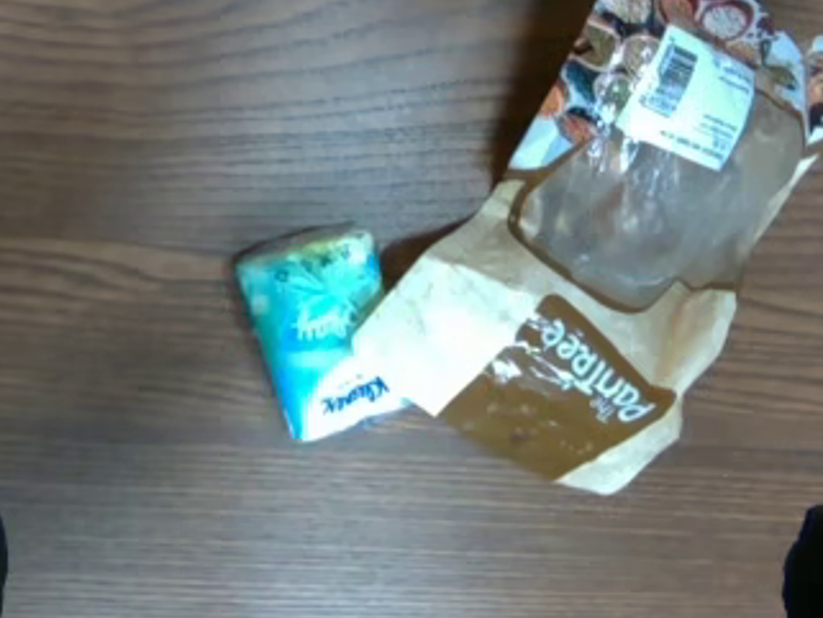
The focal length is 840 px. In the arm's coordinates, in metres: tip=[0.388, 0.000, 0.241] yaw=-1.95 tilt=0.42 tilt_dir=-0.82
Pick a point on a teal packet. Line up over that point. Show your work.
Teal packet: pixel (308, 278)
Where the gripper would land: (276, 294)
Error right in the picture: about 0.011 m
Error up in the picture: about 0.007 m
Picture right, in the arm's axes = (cos(yaw), sin(yaw)) = (cos(-1.95), sin(-1.95)) = (-0.370, -0.929)
Picture up, in the arm's axes = (-sin(yaw), cos(yaw)) = (0.929, -0.370)
Move = error right * picture right + error up * picture up = 0.011 * (-0.370, -0.929) + 0.007 * (0.929, -0.370) = (0.002, -0.013) m
Target = tip + move = (0.388, 0.000) + (0.002, -0.013) = (0.390, -0.013) m
Distance to move = sqrt(0.002^2 + (-0.013)^2) = 0.013 m
Lined up to begin with (within 0.02 m)? 0.013 < 0.02, so yes
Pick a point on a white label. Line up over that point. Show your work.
White label: pixel (683, 114)
Where the gripper would land: (276, 294)
Error right in the picture: about 0.141 m
Error up in the picture: about 0.067 m
Picture right, in the arm's axes = (cos(yaw), sin(yaw)) = (cos(-1.95), sin(-1.95)) = (-0.370, -0.929)
Picture up, in the arm's axes = (-sin(yaw), cos(yaw)) = (0.929, -0.370)
Move = error right * picture right + error up * picture up = 0.141 * (-0.370, -0.929) + 0.067 * (0.929, -0.370) = (0.010, -0.156) m
Target = tip + move = (0.388, 0.000) + (0.010, -0.156) = (0.398, -0.156) m
Distance to move = sqrt(0.010^2 + (-0.156)^2) = 0.156 m
Lined up to begin with (within 0.02 m)? 0.156 >= 0.02, so no
